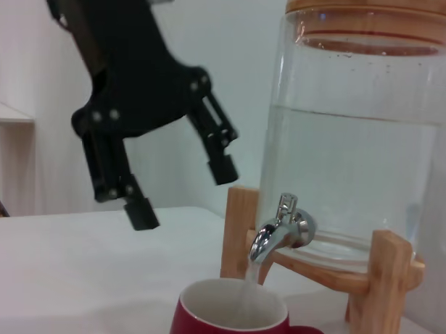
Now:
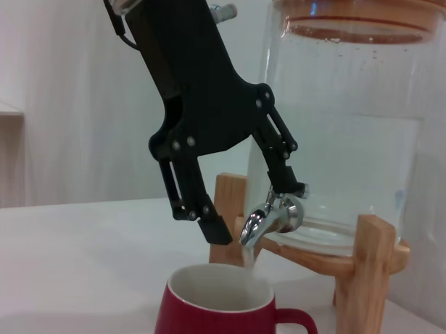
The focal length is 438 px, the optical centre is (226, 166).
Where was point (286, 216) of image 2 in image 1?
[297, 231]
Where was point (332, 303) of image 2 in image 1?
[345, 318]
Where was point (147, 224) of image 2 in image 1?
[157, 235]
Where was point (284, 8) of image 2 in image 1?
[297, 21]
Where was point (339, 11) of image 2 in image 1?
[353, 24]
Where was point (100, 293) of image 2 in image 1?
[110, 305]
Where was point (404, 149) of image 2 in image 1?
[419, 163]
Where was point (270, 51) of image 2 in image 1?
[283, 64]
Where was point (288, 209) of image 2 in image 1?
[299, 223]
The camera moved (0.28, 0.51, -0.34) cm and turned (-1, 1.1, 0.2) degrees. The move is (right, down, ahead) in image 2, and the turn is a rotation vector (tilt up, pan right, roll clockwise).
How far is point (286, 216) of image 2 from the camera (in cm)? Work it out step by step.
Match in image 1: (297, 231)
Lens distortion: small
Corrected for the turn = (297, 231) rotated by (1, -1.1, -0.2) degrees = (288, 223)
Parallax in y = 223 - 216 = 7 px, too small to triangulate
Depth by eye: about 35.8 cm
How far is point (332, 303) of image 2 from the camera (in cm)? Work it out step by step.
Match in image 1: (345, 318)
Lens distortion: small
Corrected for the turn = (345, 318) rotated by (1, -1.1, -0.2) degrees = (336, 308)
Parallax in y = 308 - 303 = 5 px, too small to triangulate
Depth by eye: about 51.9 cm
